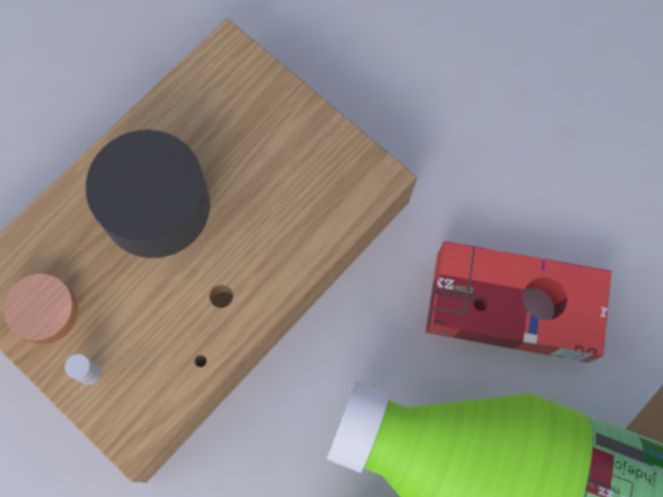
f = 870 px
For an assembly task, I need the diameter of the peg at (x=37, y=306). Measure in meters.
Around 0.025 meters.

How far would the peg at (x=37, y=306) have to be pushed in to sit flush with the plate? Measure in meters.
Around 0.009 meters.

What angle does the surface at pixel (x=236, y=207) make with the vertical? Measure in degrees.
Around 90 degrees.

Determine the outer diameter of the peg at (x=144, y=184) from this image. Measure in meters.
Around 0.043 meters.

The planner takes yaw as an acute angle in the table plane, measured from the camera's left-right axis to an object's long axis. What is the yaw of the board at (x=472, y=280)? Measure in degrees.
Around 10 degrees.

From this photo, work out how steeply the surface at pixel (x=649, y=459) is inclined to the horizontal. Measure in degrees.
Around 44 degrees.

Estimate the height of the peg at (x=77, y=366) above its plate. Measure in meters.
Around 0.019 meters.

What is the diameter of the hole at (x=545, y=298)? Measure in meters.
Around 0.017 meters.

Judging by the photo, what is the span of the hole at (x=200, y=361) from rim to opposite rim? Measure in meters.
Around 0.005 meters.

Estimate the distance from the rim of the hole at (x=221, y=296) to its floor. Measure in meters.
Around 0.013 meters.

